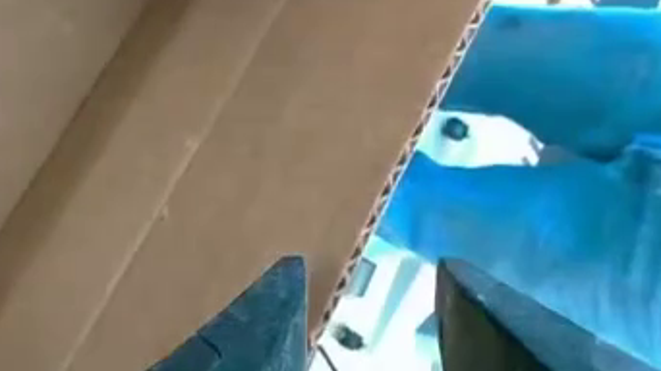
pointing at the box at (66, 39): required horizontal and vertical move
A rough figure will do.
left: 0.11 m, up: 0.02 m
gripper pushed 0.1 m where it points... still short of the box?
yes
